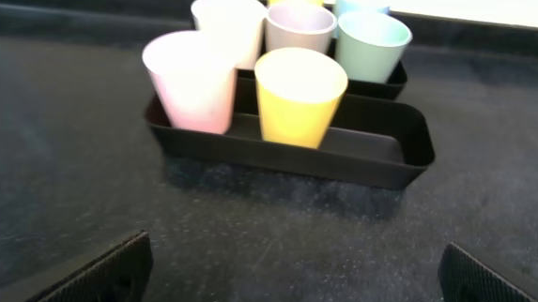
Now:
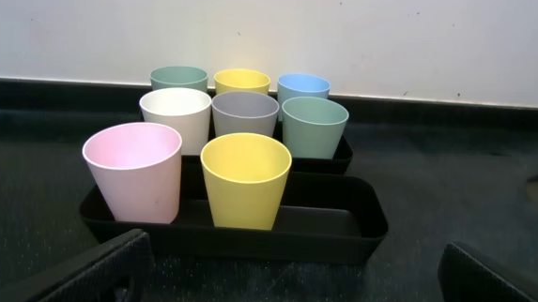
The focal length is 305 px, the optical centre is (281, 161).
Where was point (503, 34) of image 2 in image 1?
out of view
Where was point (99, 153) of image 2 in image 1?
[156, 60]
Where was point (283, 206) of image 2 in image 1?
[331, 128]
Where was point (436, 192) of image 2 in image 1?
[490, 128]
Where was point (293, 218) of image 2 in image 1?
[339, 140]
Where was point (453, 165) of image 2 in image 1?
[517, 100]
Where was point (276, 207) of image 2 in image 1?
[325, 128]
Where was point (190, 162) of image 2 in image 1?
[240, 76]
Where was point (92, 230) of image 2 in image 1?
[155, 134]
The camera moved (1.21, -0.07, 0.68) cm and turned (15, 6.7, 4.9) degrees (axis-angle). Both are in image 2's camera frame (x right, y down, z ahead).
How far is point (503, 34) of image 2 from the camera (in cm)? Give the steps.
Same point in image 1: out of view, so can't triangulate
Depth ≈ 54.3 cm
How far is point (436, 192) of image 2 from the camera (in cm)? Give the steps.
Same point in image 1: (490, 128)
Lens distortion: small
Corrected for the turn = (490, 128) rotated by (-15, -6.7, -4.9) degrees = (441, 193)
Parallax in x = 441 - 436 = 5 px, too small to triangulate
Depth ≈ 40.6 cm
